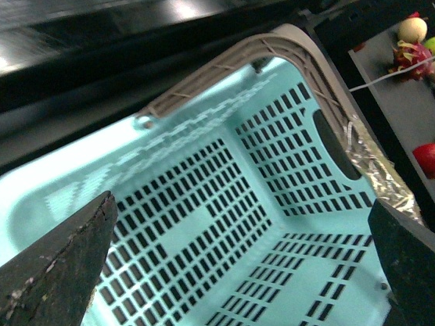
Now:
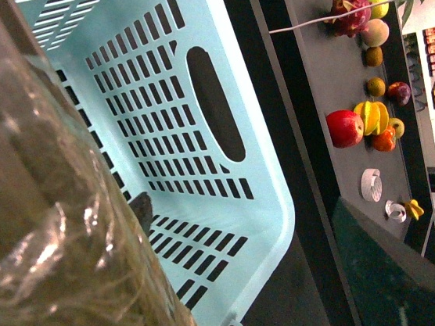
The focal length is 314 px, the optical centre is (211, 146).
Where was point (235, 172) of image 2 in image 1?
[356, 188]
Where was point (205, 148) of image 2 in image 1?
[330, 174]
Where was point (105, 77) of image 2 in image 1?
[250, 138]
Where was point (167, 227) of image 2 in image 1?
[307, 239]
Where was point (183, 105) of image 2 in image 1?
[311, 148]
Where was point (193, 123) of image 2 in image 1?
[320, 158]
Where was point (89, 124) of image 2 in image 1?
[240, 172]
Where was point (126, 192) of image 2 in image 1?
[268, 220]
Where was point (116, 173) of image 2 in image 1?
[260, 206]
